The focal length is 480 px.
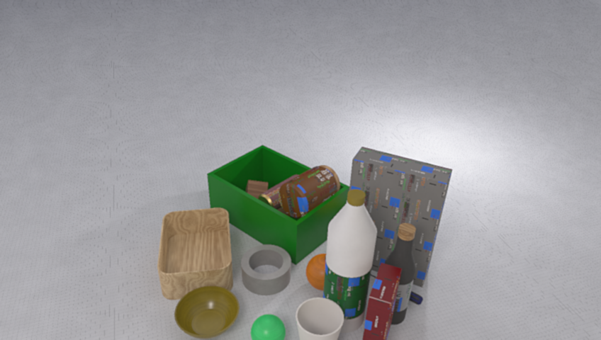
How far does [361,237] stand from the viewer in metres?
0.828

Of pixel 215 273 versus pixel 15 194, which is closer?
pixel 215 273

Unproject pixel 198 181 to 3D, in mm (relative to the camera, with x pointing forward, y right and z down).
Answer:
(1384, -295, 34)

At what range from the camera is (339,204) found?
1164mm

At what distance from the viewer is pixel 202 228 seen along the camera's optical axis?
3.885ft

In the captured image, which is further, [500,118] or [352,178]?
[500,118]

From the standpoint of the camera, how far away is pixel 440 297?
3.415 ft

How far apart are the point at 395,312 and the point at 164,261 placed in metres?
0.520

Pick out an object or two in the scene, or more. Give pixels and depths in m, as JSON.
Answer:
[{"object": "box", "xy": [401, 202], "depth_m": 0.975}, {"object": "bowl", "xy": [207, 312], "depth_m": 0.984}, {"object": "bottle", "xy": [350, 260], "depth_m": 0.847}, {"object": "jar", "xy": [308, 190], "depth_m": 1.072}]

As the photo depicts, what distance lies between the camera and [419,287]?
1.064 meters

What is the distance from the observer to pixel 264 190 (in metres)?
1.210

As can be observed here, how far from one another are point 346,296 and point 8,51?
2.126m

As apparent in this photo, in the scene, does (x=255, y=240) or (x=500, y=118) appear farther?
(x=500, y=118)

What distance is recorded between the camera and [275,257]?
108.9 cm

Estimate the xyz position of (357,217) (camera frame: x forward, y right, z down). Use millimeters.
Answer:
(824, 98, 83)

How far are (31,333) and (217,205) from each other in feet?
1.606

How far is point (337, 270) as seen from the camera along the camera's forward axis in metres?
0.871

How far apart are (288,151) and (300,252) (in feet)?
1.664
